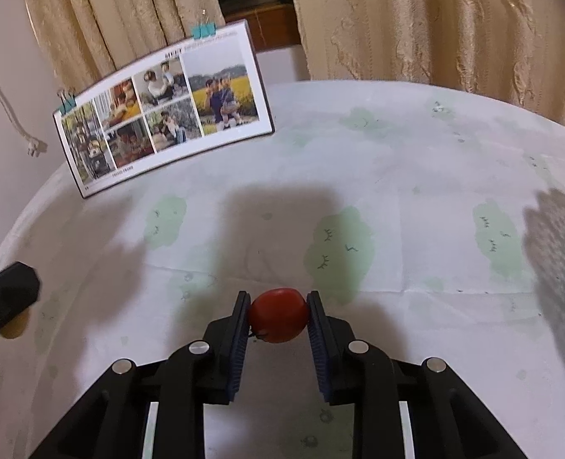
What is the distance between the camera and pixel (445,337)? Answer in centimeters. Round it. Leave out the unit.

11

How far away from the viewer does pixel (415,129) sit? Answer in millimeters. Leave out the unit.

243

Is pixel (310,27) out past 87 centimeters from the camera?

No

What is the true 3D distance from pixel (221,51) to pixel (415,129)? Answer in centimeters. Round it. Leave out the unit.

23

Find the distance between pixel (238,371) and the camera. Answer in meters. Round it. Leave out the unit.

0.08

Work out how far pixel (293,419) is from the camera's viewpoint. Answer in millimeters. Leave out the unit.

99

